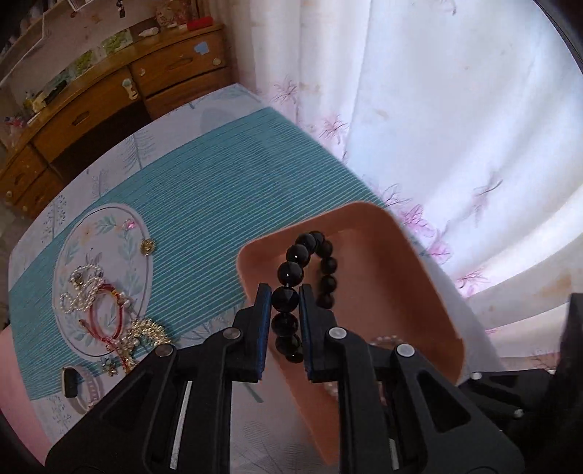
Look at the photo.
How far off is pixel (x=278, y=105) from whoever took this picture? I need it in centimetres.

About 57 cm from the camera.

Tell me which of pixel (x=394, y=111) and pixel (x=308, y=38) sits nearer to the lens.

Pixel (x=394, y=111), by the look of it.

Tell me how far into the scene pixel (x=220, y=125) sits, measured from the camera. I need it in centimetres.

Roughly 29 cm from the viewpoint.

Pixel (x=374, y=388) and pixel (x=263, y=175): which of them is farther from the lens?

Pixel (x=263, y=175) sits farther back.

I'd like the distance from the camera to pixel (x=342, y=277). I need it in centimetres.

The camera is 19 cm from pixel (x=342, y=277).

